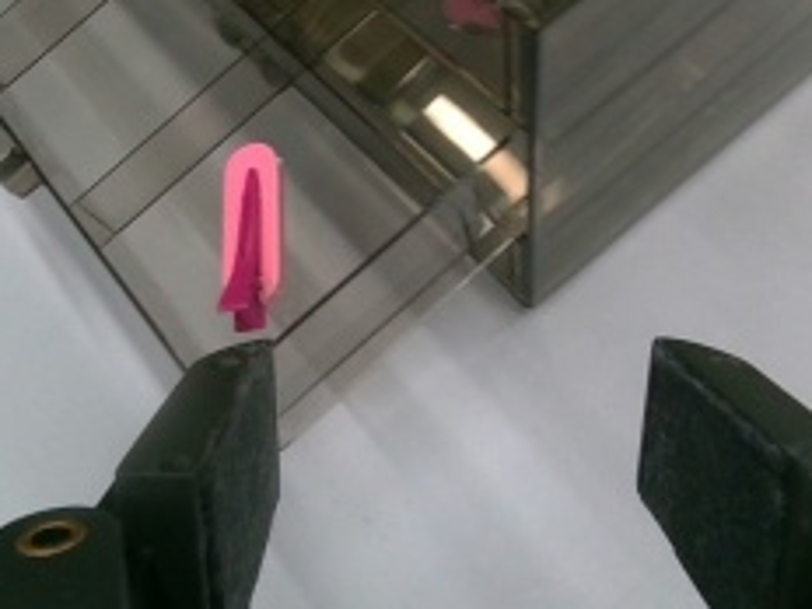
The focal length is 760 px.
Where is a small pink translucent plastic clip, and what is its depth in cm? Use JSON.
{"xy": [250, 180], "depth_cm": 18.7}
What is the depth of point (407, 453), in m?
0.20
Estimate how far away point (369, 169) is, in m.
0.23
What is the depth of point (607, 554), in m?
0.18
